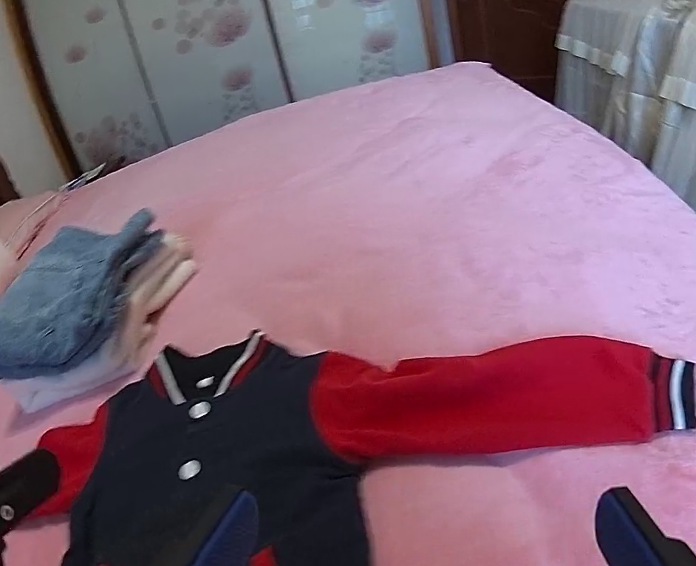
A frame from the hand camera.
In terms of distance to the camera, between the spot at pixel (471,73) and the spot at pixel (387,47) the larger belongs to the spot at pixel (387,47).
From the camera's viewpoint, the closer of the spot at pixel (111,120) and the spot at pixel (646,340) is the spot at pixel (646,340).
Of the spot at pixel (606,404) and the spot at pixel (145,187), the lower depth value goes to the spot at pixel (606,404).
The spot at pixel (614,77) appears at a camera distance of 1.29 m.
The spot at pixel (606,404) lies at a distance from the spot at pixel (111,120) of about 2.61 m.
